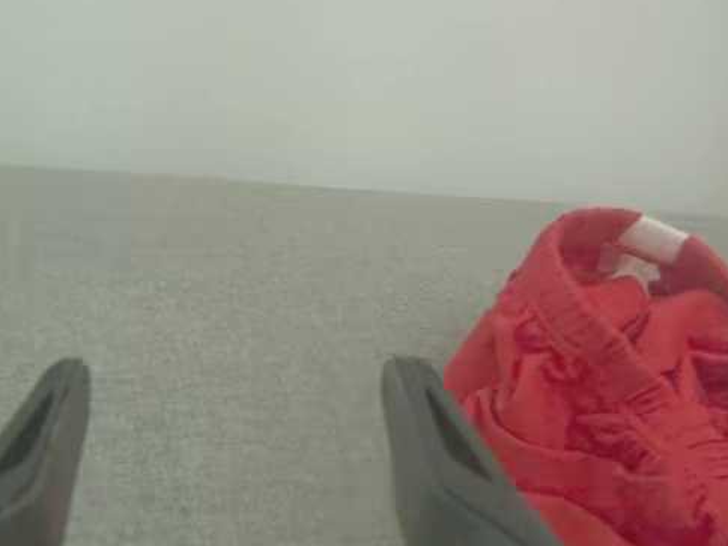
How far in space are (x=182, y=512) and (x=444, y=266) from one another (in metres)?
0.23

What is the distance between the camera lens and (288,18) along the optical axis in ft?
1.91

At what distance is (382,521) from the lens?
24.0cm

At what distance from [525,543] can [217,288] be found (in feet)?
0.87

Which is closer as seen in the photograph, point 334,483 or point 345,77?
point 334,483

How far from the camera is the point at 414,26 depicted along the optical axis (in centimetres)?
62.2

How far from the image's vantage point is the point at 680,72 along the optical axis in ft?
2.41

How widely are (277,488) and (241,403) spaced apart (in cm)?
4.0

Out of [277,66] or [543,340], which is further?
[277,66]

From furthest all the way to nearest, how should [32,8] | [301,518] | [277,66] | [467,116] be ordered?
[467,116] → [277,66] → [32,8] → [301,518]

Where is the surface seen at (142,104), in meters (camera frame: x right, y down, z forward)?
(-0.174, -0.133, 0.573)

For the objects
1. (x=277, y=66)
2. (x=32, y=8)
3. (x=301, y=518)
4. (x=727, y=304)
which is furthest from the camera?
(x=277, y=66)

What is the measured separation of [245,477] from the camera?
0.777ft

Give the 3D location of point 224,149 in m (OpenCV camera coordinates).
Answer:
(-0.116, -0.103, 0.617)

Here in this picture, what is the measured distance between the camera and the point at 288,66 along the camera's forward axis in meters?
0.60

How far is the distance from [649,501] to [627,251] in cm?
10.0

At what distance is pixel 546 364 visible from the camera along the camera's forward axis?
24.8 cm

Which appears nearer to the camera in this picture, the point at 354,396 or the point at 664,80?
the point at 354,396

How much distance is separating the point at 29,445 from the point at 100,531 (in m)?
0.13

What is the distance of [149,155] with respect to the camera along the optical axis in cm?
59.6

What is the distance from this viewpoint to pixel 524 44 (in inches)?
26.21

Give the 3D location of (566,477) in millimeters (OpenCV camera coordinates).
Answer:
(59, 61, 223)

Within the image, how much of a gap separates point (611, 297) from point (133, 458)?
0.564 ft
